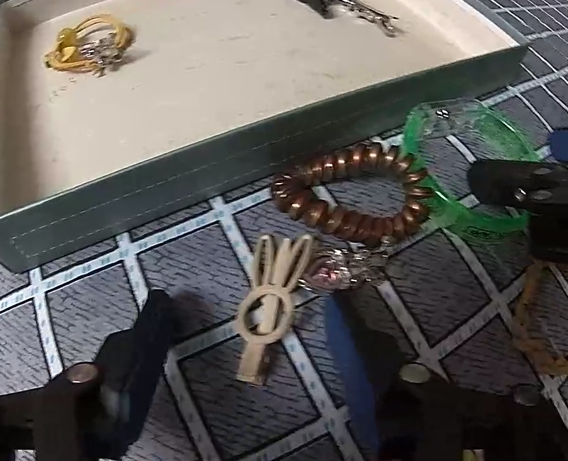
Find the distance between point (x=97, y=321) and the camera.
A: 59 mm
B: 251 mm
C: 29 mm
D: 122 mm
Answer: D
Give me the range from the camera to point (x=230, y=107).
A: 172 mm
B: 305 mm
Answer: A
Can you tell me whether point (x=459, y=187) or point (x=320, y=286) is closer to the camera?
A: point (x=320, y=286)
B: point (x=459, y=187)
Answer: A
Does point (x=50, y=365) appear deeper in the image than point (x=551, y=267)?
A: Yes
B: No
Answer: B
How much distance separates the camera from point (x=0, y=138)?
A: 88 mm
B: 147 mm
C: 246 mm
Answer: B
